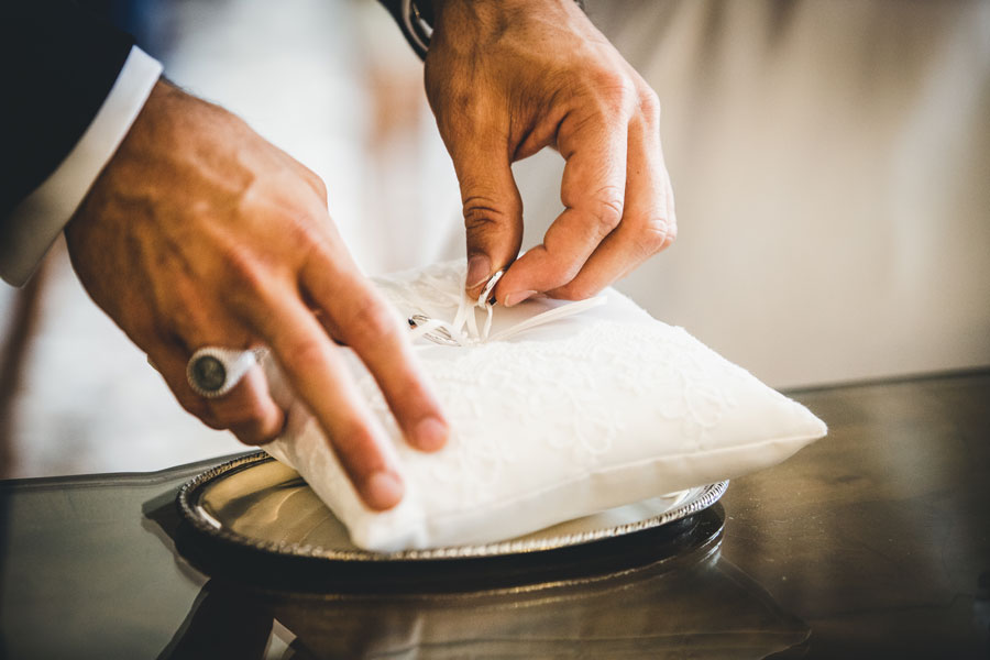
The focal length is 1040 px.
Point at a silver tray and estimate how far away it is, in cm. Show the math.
Location: (315, 531)
Opposite edges: (183, 509), (711, 505)
Span in pixels = sqrt((711 - 183)**2 + (509 - 505)**2) = 528 px
Real span ~ 22.0 cm
Distance = focal length * real span / span in pixels = 1040 * 22.0 / 528 = 43.3 cm
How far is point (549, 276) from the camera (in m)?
0.539
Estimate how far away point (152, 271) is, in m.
0.394
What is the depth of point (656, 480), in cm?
40.9
